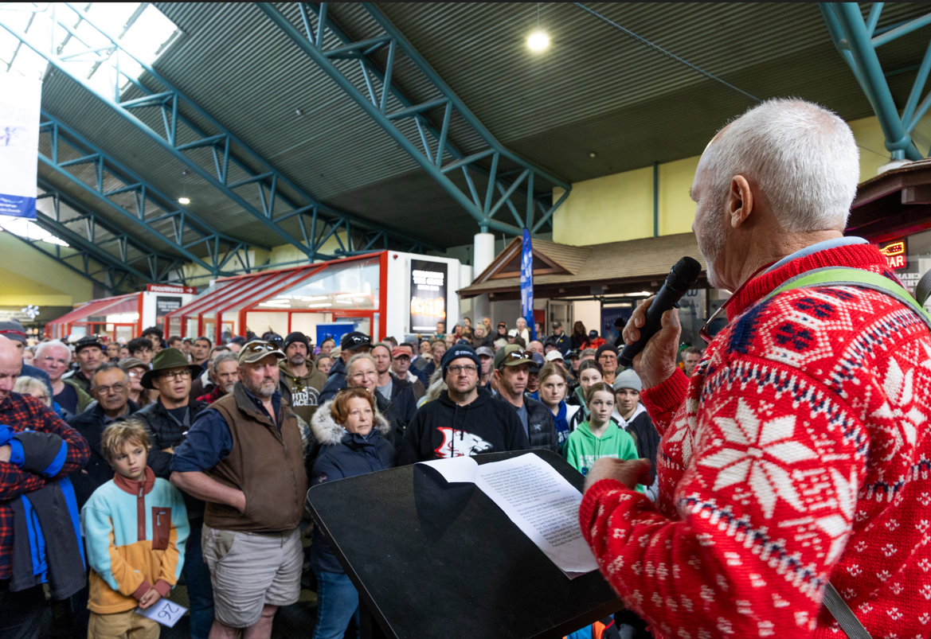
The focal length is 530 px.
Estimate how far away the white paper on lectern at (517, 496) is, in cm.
109.5
